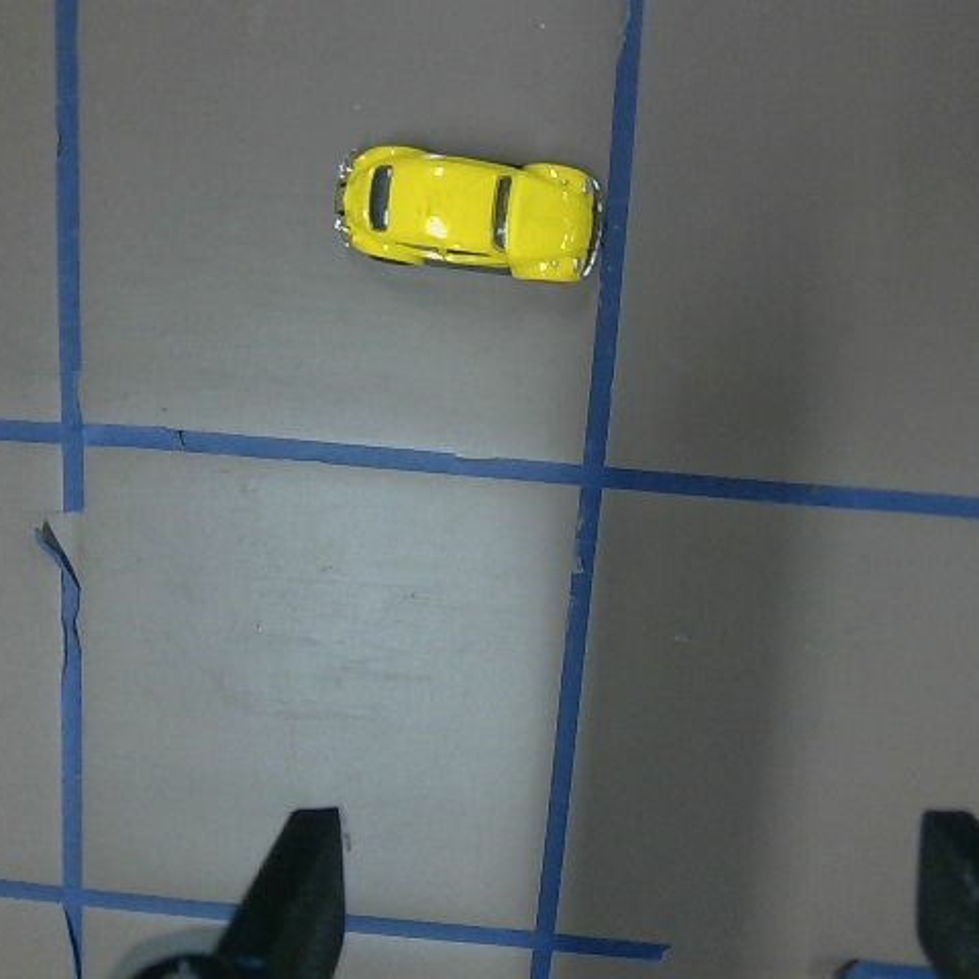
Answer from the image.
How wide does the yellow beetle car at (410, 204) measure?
I'd put it at 1.7 in.
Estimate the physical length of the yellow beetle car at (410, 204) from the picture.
It comes to about 4.4 in.
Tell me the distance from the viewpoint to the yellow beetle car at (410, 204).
Roughly 15.4 in.
